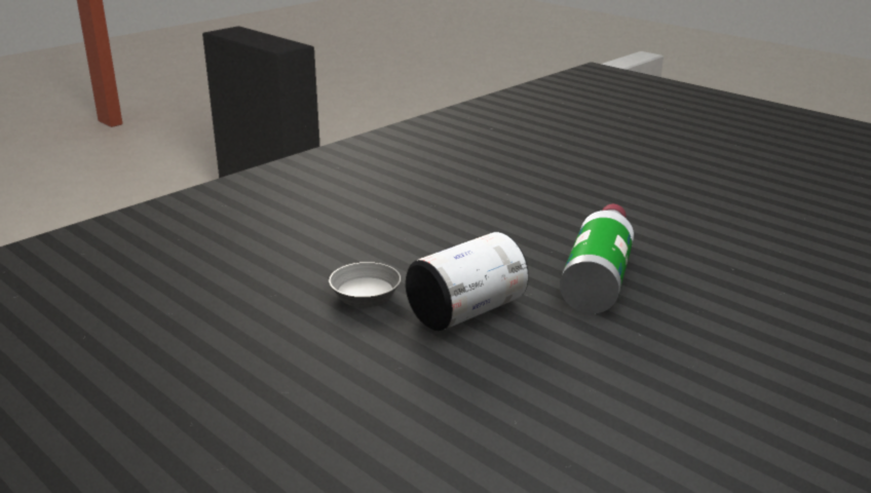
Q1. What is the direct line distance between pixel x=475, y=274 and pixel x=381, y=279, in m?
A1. 0.146

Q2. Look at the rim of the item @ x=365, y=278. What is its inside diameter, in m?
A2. 0.074

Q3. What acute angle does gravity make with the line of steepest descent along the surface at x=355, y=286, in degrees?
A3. 90

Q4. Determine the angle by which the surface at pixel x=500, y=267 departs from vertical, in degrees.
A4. 36

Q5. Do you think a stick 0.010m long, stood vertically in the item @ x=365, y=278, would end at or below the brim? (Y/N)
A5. Y.

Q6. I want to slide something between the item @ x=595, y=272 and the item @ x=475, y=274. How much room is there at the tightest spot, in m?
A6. 0.033

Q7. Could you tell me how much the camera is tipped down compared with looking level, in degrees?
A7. 27

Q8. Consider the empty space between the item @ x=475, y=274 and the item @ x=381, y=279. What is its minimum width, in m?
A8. 0.024

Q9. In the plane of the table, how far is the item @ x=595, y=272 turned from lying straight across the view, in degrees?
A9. 72

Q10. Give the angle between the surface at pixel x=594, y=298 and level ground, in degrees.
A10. 90

